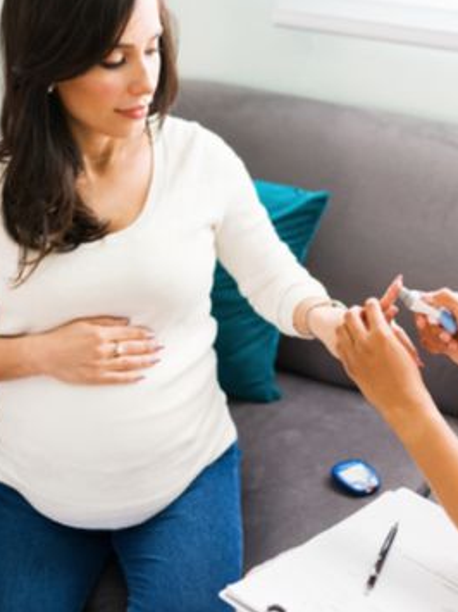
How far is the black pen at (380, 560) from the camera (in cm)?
126.8
